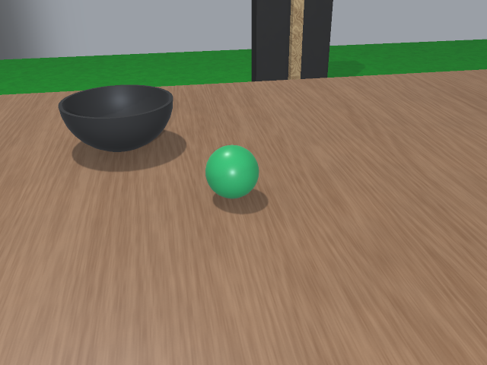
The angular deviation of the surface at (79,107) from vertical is 18°.
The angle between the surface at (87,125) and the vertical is 9°.
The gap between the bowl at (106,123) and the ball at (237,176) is 8.2cm.
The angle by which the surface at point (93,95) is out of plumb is 7°.
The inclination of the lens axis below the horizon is 27°.
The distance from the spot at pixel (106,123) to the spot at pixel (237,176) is 13.3cm.
